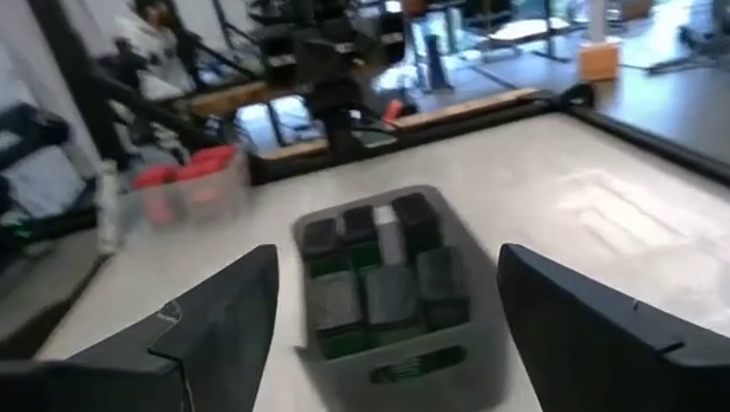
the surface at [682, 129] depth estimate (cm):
269.8
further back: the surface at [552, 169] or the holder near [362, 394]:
surface at [552, 169]
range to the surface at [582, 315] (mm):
77
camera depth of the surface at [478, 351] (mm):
268
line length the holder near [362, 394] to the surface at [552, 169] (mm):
461
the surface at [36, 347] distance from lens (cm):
49.8
